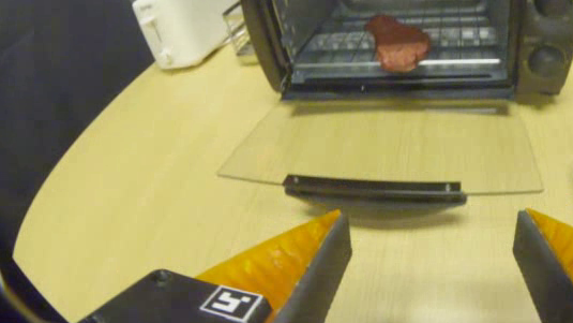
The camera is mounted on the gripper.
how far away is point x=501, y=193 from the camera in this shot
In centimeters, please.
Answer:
approx. 24.4 cm
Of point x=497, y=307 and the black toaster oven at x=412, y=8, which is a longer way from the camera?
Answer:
the black toaster oven at x=412, y=8
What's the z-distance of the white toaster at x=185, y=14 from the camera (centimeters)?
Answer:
approx. 55.0 cm
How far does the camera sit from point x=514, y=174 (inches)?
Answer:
approx. 9.9 in
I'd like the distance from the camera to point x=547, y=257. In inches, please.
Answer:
approx. 3.5 in
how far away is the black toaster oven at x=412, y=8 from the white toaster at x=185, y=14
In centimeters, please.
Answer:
approx. 39.9 cm
